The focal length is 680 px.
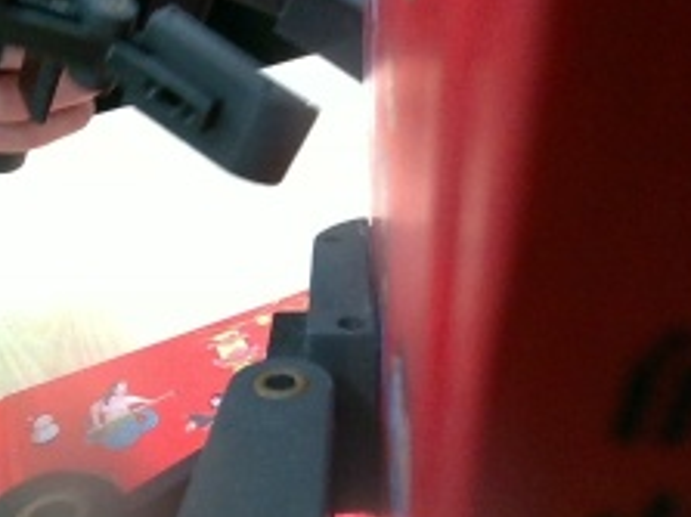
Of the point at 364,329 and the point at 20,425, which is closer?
the point at 364,329

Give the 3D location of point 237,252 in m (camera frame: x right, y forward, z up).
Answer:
(-0.060, 0.371, 0.004)

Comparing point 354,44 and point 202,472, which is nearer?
point 202,472

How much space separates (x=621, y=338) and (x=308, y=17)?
0.192 meters

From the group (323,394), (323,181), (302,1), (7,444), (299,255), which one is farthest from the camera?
(323,181)

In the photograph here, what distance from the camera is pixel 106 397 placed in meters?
0.275

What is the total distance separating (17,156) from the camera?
0.235m

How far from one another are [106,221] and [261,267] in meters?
0.108

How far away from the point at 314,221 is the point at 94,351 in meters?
0.140

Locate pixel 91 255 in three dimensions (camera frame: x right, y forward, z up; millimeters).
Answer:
(-141, 373, 2)

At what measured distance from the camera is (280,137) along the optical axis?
0.142 metres

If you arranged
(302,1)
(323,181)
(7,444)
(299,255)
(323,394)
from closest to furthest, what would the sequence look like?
(323,394) → (302,1) → (7,444) → (299,255) → (323,181)

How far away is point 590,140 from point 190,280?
331mm

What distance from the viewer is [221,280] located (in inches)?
13.88

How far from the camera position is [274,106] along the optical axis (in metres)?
0.137

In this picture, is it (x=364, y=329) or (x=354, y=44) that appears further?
(x=354, y=44)

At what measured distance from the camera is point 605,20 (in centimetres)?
3.4

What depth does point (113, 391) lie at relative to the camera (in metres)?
0.276

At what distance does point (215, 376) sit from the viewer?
27.6 centimetres

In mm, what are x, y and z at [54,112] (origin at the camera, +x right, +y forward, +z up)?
(-97, 223, 49)

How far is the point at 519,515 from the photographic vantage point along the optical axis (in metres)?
0.051

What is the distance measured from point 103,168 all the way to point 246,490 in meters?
0.416

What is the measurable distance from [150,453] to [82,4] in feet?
0.548
